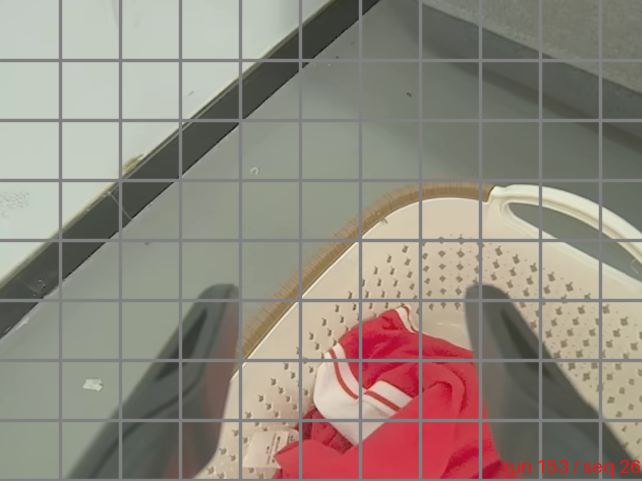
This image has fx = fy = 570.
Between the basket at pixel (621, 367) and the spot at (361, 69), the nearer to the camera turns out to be the basket at pixel (621, 367).
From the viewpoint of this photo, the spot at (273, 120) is 632 millimetres away.
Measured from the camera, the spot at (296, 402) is 408 millimetres away.
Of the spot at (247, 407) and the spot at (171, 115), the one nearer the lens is the spot at (247, 407).
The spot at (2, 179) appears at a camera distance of 470 millimetres.
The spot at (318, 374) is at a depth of 407 millimetres.
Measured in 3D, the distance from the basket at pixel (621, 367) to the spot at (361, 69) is 444 millimetres.
